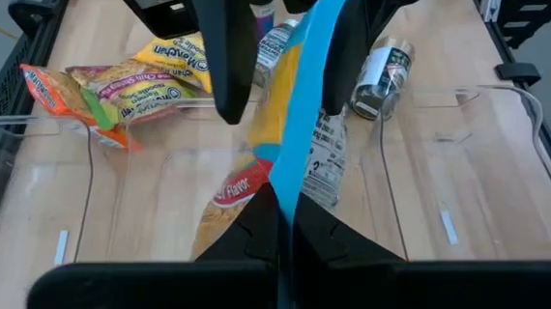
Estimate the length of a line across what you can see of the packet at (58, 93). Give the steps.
True size ≈ 14.4 cm
Endpoints: (30, 65), (111, 146)
Size in the image = √((111 − 30)² + (146 − 65)²) = 115 px
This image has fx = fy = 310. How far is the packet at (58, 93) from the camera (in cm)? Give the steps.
Depth = focal length × true size ÷ size in the image = 310 × 14.4 ÷ 115 = 38.8 cm
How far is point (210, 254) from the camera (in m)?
0.06
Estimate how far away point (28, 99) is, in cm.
45.8
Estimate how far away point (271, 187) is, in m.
0.10
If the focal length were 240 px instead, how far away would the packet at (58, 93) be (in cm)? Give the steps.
Depth = focal length × true size ÷ size in the image = 240 × 14.4 ÷ 115 = 30.1 cm
